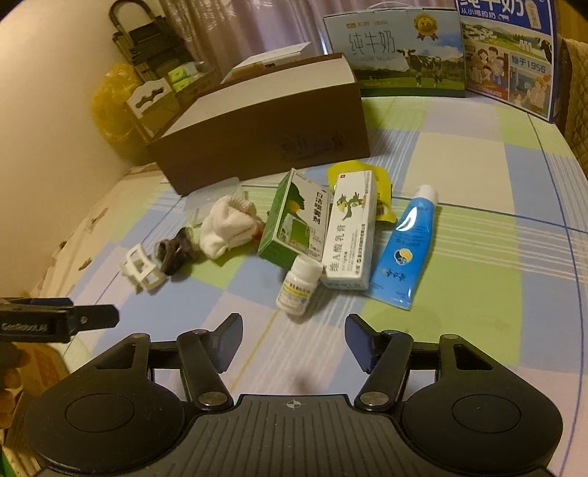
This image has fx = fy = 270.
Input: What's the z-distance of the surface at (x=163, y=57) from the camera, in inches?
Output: 55.2
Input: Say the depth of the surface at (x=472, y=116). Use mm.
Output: 378
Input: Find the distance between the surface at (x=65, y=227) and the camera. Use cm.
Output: 125.1
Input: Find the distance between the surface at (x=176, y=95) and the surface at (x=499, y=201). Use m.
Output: 1.267
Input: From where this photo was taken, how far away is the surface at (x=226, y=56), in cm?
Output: 146.4
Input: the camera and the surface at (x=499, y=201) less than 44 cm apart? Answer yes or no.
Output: yes
